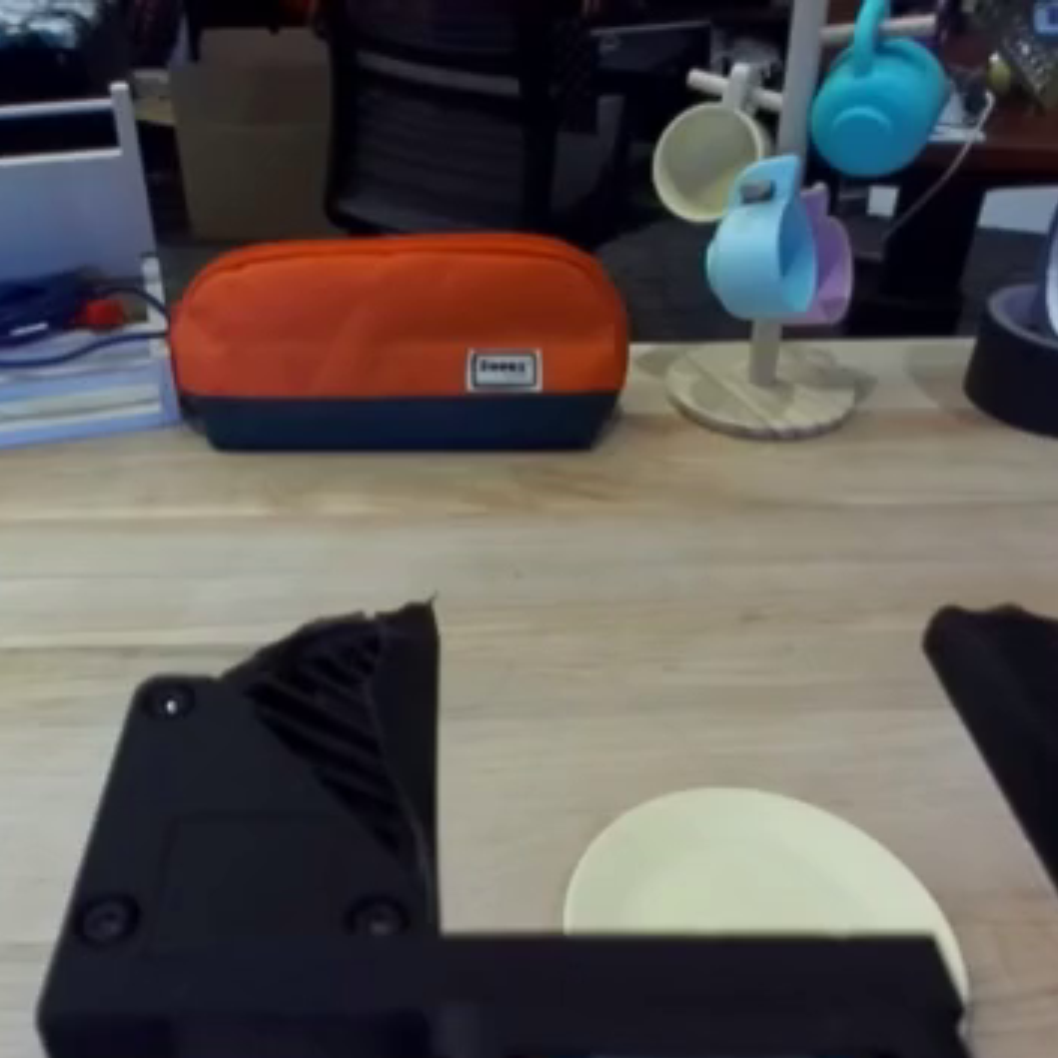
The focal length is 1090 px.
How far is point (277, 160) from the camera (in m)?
2.996
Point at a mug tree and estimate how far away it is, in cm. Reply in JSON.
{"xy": [801, 91], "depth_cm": 50.6}
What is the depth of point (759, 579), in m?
0.476
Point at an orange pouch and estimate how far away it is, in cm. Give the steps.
Position in the image: (400, 340)
Endpoints: (169, 340), (627, 340)
Span in pixels = 627 − 169 = 458 px
Actual span ≈ 23.4 cm
Distance = focal length × actual span ÷ span in pixels = 1090 × 23.4 ÷ 458 = 55.7 cm
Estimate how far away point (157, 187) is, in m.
3.387
